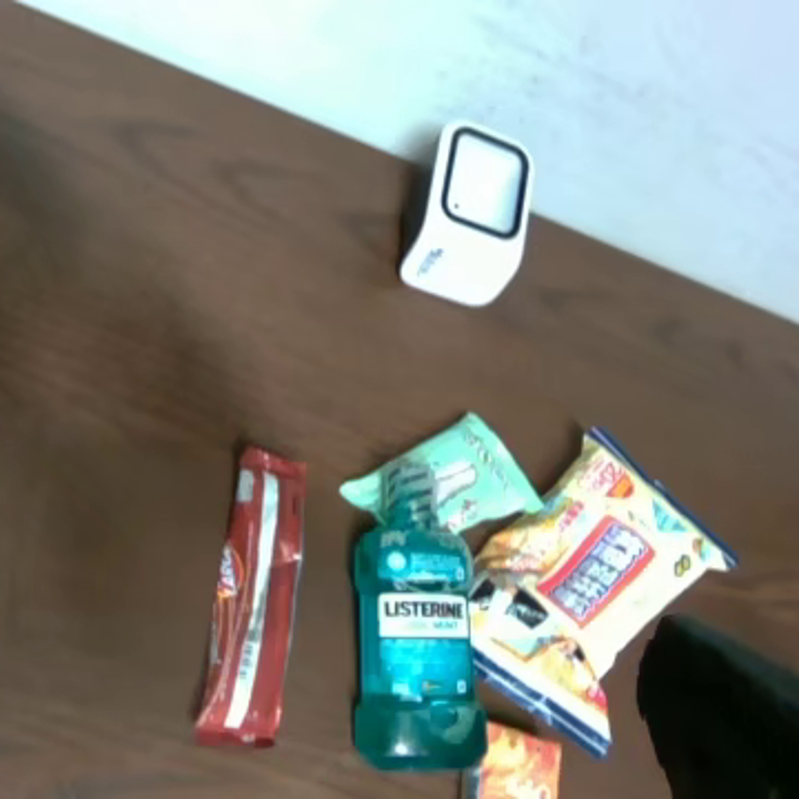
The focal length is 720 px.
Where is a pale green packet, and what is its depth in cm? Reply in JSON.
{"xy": [453, 487], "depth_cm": 48.3}
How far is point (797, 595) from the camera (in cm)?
59.1
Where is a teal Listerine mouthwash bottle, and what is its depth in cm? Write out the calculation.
Pixel: (418, 717)
Edge pixels: (360, 642), (469, 642)
Size in pixels = 469 - 360 = 109 px
Physical size: about 6.4 cm
Distance = focal length * physical size / size in pixels = 720 * 6.4 / 109 = 42.3 cm
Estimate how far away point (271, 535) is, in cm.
43.4
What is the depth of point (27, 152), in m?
0.520
